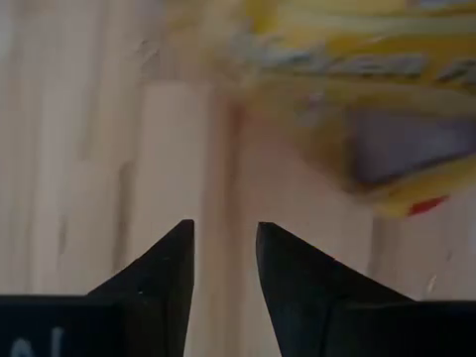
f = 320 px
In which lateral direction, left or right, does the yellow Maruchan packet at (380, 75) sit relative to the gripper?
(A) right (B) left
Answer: A
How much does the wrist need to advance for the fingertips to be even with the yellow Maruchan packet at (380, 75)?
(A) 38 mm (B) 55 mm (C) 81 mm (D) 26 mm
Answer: C
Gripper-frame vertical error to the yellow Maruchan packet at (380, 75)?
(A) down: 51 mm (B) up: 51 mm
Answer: B
